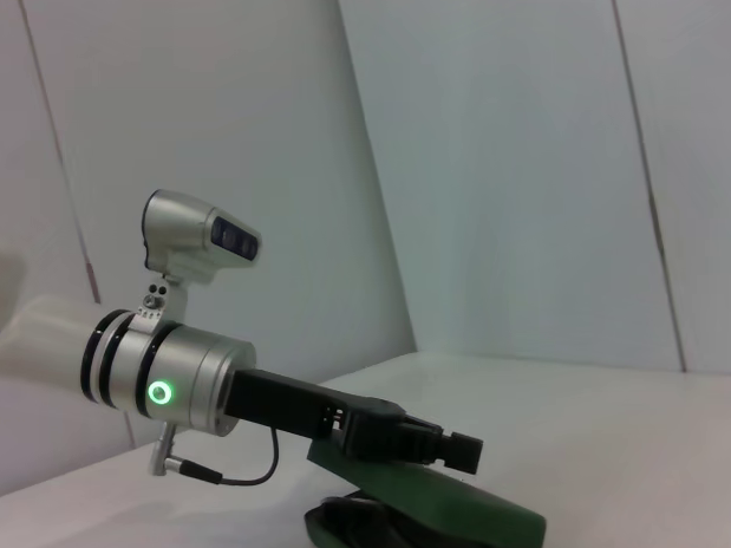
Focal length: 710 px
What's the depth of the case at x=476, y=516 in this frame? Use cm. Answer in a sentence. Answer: From the viewpoint of this photo, the case at x=476, y=516 is 34.4 centimetres away.
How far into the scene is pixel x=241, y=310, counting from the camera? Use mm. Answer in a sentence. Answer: Seen from the camera, pixel x=241, y=310 lies at a depth of 881 millimetres.
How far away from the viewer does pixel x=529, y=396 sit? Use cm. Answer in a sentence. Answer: The distance between the lens and pixel x=529, y=396 is 68.5 centimetres.
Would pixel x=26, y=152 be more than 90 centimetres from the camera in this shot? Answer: No.
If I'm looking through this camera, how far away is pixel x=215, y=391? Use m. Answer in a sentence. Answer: Measured from the camera, pixel x=215, y=391 is 0.394 metres away.
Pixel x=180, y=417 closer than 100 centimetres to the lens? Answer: Yes.
